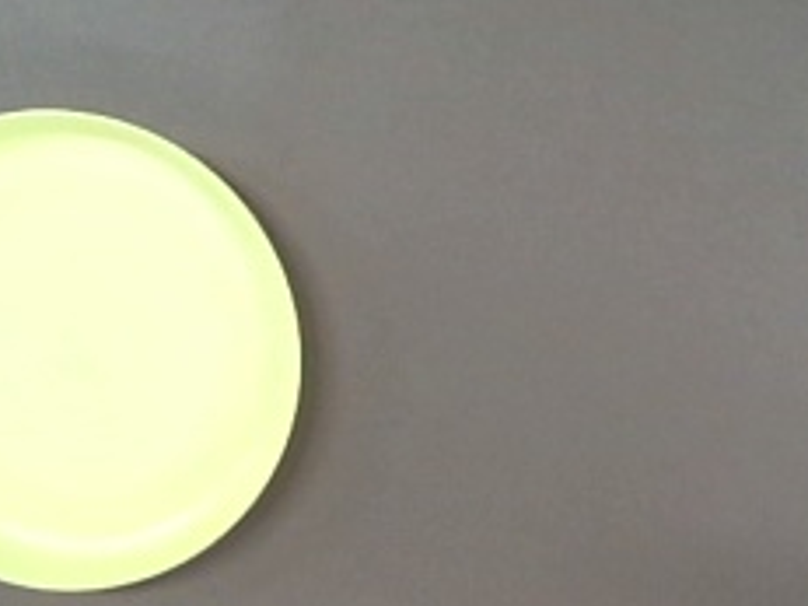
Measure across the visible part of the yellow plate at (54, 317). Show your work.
Real size ≈ 18.3 cm
Edges: (59, 113), (59, 590)
Size in the image = 590 - 113 = 477 px
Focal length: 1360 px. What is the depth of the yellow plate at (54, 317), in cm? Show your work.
Depth = focal length · real size / size in the image = 1360 · 18.3 / 477 = 52.2 cm
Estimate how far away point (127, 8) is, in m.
0.51
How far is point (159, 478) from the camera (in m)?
0.53
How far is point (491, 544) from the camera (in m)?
0.54
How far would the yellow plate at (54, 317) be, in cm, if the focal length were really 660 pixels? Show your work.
Depth = focal length · real size / size in the image = 660 · 18.3 / 477 = 25.3 cm
